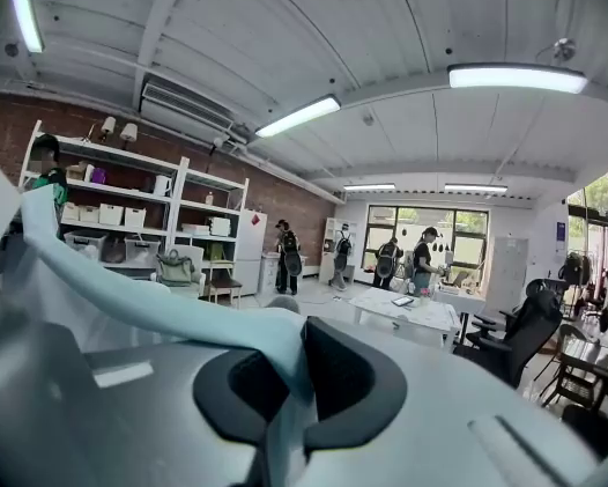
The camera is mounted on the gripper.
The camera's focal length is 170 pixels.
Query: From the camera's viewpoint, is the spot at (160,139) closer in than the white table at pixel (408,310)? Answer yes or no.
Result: no
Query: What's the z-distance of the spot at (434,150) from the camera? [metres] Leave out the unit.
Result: 2.265
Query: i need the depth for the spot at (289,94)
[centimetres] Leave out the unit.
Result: 173.1
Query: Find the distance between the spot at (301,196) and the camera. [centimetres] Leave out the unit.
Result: 479.9
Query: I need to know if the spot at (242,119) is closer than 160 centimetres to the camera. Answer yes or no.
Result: no
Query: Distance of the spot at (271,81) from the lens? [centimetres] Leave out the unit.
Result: 153.9
